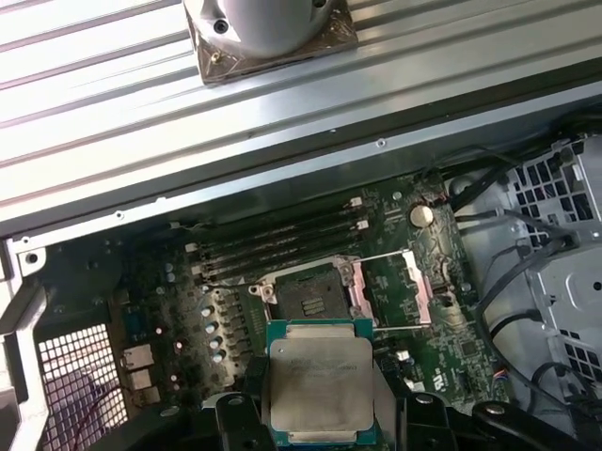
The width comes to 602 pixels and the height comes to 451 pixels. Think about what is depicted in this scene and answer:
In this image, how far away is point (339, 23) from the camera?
359mm

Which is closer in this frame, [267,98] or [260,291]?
[260,291]

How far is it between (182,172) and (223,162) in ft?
0.069

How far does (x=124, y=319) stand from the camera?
32.0 centimetres

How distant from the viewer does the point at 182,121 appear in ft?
1.215

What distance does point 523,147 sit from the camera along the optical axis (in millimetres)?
333

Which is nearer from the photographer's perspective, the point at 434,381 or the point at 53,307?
the point at 53,307

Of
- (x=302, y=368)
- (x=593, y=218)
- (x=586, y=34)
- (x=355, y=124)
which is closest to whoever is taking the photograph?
(x=302, y=368)

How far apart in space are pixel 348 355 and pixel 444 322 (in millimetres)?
204

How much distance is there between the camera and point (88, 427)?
0.797 ft

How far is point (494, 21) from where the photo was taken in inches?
14.24

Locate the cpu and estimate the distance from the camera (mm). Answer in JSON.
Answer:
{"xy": [319, 381], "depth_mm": 154}

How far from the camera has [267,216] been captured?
1.100 ft

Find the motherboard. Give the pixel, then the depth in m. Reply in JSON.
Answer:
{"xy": [187, 311], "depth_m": 0.332}

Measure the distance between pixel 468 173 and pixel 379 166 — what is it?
13.1 centimetres

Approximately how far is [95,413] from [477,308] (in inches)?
11.82

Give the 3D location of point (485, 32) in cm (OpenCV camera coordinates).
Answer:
(18.4, -19.4, 36.3)

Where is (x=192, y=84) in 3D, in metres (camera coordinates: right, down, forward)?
(-0.107, -0.146, 0.373)

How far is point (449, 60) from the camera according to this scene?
36.3 cm
